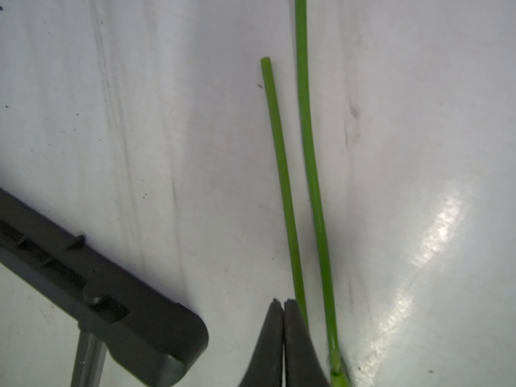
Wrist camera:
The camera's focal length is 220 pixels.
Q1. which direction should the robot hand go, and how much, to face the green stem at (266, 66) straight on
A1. 0.3 inches left / 3.6 inches up.

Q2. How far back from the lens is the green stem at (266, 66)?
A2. ~4.1 inches.

